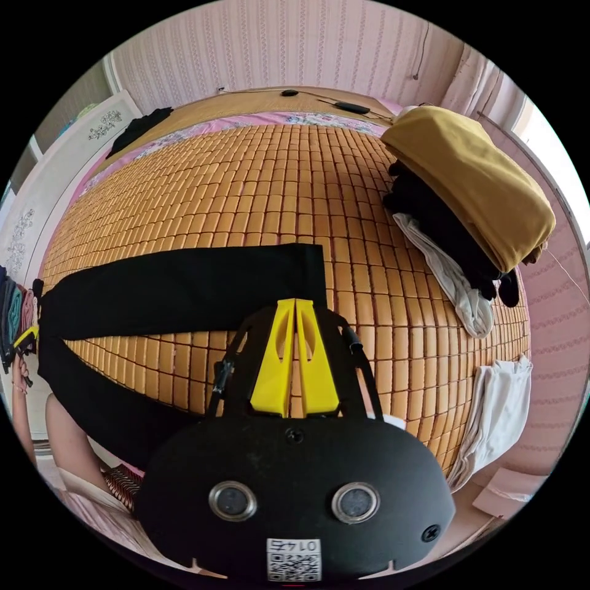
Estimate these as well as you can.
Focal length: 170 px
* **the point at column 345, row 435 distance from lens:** 0.04 m.
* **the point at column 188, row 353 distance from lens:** 0.18 m.
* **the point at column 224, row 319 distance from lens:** 0.19 m.
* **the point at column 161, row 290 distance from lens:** 0.19 m.
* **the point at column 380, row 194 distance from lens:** 0.26 m.
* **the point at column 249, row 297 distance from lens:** 0.20 m.
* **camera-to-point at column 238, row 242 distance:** 0.22 m.
